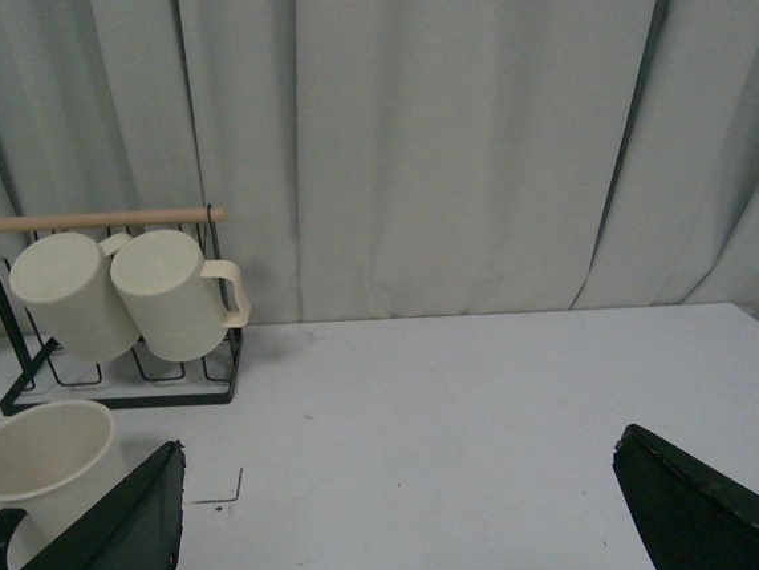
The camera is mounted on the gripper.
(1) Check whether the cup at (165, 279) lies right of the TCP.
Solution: Nope
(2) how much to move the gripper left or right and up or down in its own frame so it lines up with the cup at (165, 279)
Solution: Left by 144 millimeters and down by 109 millimeters
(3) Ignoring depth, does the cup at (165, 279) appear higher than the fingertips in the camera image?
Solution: Yep
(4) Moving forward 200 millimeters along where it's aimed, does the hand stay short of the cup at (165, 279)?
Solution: Yep
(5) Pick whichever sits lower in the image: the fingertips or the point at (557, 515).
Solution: The point at (557, 515)
